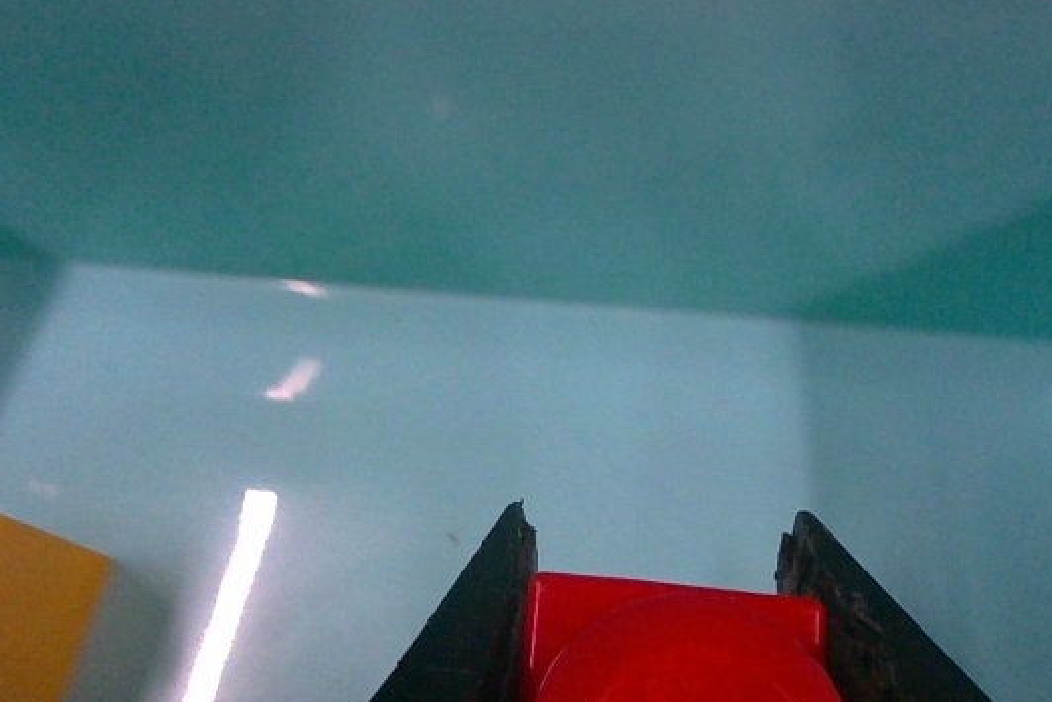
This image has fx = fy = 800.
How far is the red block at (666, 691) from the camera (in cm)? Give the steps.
Actual span ≈ 2.8 cm
Endpoints: (523, 691), (835, 691)
Apparent span = 835 - 523 = 312 px
Distance from the camera = focal length * actual span / apparent span = 800 * 2.8 / 312 = 7.2 cm
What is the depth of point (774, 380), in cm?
18.3
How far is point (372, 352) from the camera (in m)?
0.19
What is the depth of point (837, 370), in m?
0.18
